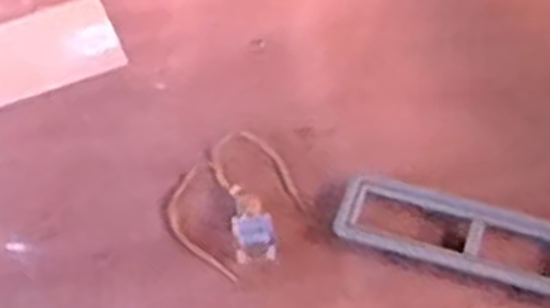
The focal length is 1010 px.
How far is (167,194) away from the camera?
84.6cm

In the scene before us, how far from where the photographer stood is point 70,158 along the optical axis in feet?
2.84

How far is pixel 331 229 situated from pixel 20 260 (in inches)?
10.01

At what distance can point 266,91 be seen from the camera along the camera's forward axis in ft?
2.98

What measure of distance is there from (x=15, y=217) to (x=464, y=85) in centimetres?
40.6

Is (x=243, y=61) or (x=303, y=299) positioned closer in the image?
(x=303, y=299)

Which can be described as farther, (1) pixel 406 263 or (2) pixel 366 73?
(2) pixel 366 73

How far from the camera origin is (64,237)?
821 mm

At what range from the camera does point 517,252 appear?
789 millimetres

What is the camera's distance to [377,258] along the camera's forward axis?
0.80m

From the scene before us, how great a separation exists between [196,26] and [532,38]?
306 millimetres

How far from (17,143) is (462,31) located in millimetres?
415

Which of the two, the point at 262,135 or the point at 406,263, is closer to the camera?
the point at 406,263

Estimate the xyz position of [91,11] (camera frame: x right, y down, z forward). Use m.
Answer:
(-0.177, -0.139, 0.966)

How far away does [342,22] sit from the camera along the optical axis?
0.95m

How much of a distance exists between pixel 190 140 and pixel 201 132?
0.49 inches

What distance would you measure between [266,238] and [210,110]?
151 millimetres

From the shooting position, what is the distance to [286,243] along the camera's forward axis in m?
0.81

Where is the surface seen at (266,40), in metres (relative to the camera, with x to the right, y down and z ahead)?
(-0.008, -0.107, 0.948)

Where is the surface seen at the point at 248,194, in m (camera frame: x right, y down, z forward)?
(-0.022, 0.034, 0.830)

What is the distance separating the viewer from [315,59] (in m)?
0.93
